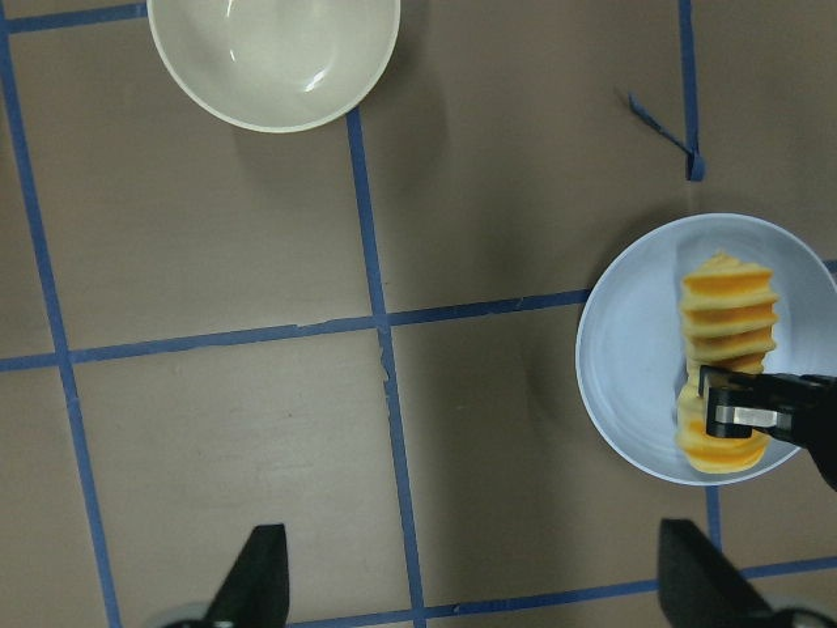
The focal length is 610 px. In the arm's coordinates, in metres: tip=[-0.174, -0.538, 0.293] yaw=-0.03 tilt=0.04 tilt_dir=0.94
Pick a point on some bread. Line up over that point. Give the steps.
Bread: at (726, 327)
Where the gripper would land: (431, 362)
Gap right in the image ≈ 0.198 m
Gap up in the image ≈ 0.027 m
Image right, in the arm's axes = (cos(yaw), sin(yaw)) = (cos(-0.03), sin(-0.03)) = (1.000, -0.030)
Image up, in the arm's axes = (-sin(yaw), cos(yaw)) = (0.030, 1.000)
Move = gap right × image right + gap up × image up = 0.198 × (1.000, -0.030) + 0.027 × (0.030, 1.000) = (0.199, 0.021) m
Goal = tip + move = (-0.174, -0.538) + (0.199, 0.021) = (0.025, -0.517) m
Length of the move = √(0.199² + 0.021²) = 0.200 m
Lined up already (within 0.02 m)? 0.200 ≥ 0.02, so no
